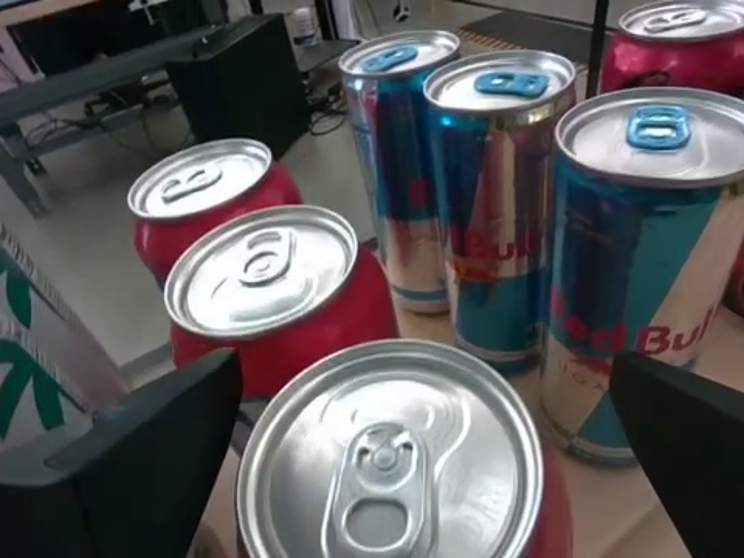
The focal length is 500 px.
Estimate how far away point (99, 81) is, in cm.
220.9
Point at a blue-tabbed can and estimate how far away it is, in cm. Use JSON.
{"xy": [665, 148], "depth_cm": 12.6}
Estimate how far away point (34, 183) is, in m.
2.672
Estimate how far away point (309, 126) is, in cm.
263.2
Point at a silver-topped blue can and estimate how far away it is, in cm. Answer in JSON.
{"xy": [386, 67], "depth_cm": 20.4}
